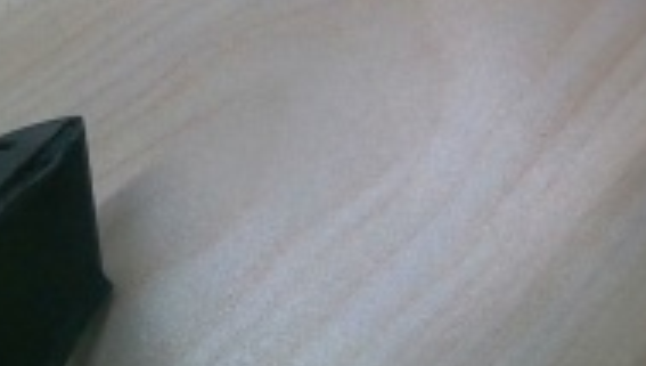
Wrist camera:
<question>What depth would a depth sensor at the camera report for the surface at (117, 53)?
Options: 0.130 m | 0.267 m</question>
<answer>0.130 m</answer>
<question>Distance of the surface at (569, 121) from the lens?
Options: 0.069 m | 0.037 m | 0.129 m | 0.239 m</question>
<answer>0.129 m</answer>
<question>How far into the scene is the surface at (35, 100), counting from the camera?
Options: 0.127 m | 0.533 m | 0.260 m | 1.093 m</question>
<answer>0.127 m</answer>
